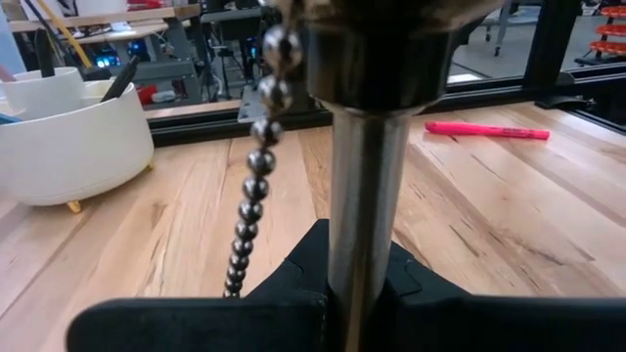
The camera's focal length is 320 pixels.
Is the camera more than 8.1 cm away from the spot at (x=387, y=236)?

No

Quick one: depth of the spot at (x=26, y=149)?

About 24.9 cm.

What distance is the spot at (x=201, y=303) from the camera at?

I'd say 3.5 cm.

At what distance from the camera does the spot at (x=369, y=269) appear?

Estimated at 6.1 cm.

